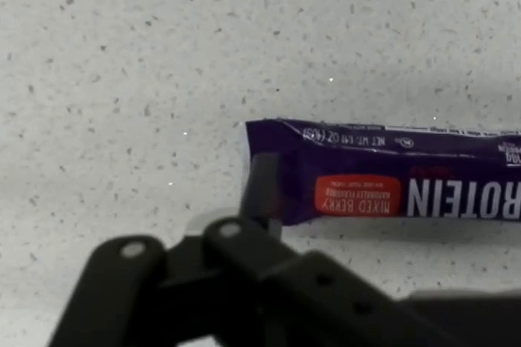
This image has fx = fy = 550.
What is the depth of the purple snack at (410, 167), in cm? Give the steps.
Real size ~ 3.7 cm
Endpoints: (409, 216), (412, 127)
Size in pixels = sqrt((412 - 409)**2 + (216 - 127)**2) = 89 px
Depth = focal length * real size / size in pixels = 550 * 3.7 / 89 = 22.9 cm
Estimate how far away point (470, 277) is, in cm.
25.7
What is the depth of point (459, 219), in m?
0.248
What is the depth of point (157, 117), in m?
0.231
